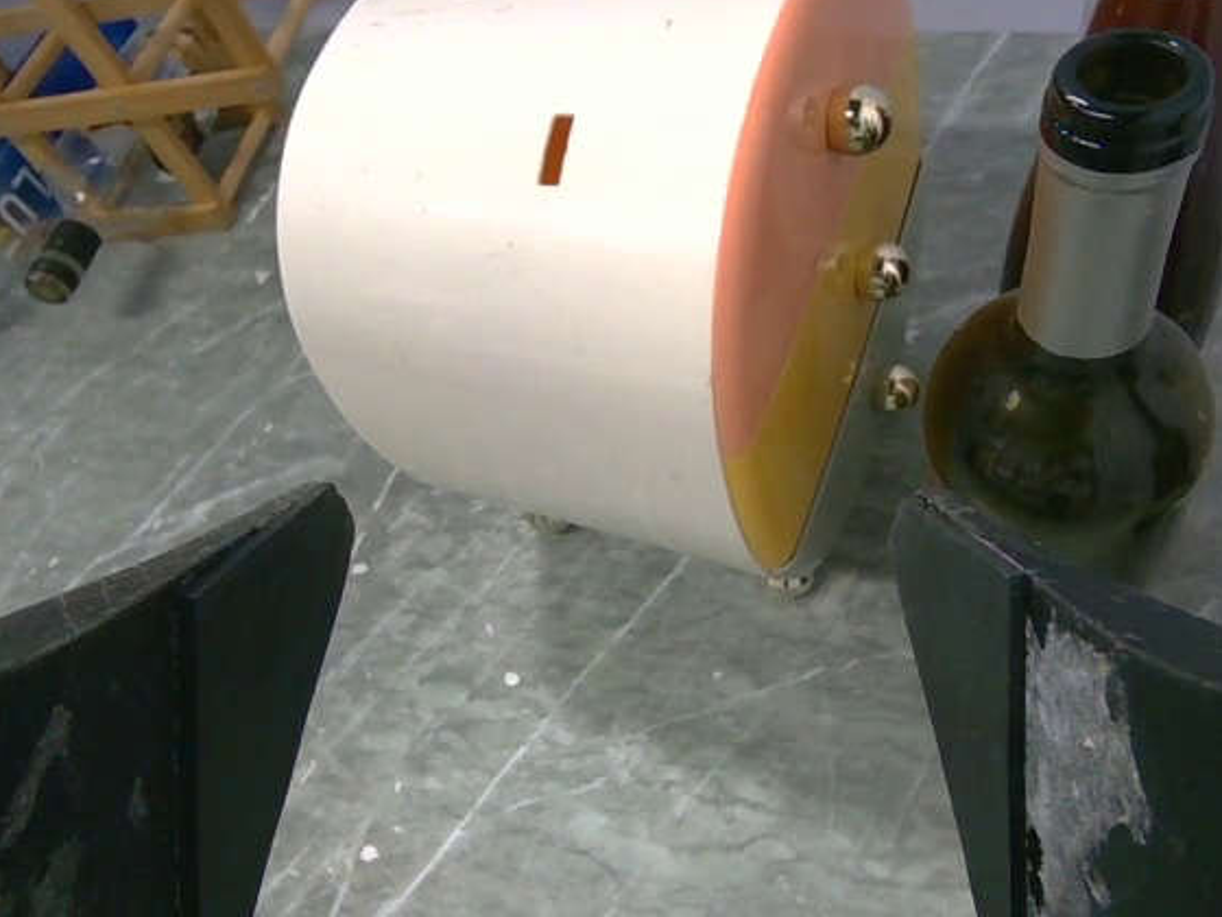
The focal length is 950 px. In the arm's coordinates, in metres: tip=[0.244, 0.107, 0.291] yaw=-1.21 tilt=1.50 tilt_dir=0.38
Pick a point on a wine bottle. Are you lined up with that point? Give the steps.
Wine bottle: at (1065, 402)
Where the gripper would land if it went straight down: (803, 847)
Gap right in the picture: about 0.090 m
Gap up in the picture: about 0.060 m
Picture right, in the arm's axes = (cos(yaw), sin(yaw)) = (cos(-1.21), sin(-1.21)) = (0.353, -0.936)
Picture up, in the arm's axes = (-sin(yaw), cos(yaw)) = (0.936, 0.353)
Move = gap right * picture right + gap up * picture up = 0.090 * (0.353, -0.936) + 0.060 * (0.936, 0.353) = (0.088, -0.063) m
Goal = tip + move = (0.244, 0.107) + (0.088, -0.063) = (0.332, 0.044) m
Length of the move = sqrt(0.088^2 + (-0.063)^2) = 0.108 m
Lined up (within 0.02 m)? 0.108 >= 0.02, so no
